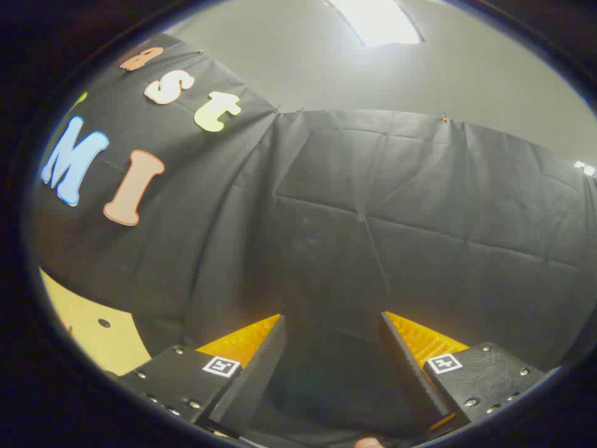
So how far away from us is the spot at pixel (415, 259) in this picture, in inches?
14.3 inches from the camera.
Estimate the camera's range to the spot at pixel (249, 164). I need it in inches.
Its depth is about 26.2 inches.
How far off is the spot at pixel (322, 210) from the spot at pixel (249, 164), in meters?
Straight line: 0.349 meters.
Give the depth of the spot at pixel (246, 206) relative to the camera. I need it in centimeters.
62.1 centimeters, roughly.
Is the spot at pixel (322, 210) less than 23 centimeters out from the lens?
No
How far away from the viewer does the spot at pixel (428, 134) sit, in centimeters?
Looks like 42.0 centimeters.
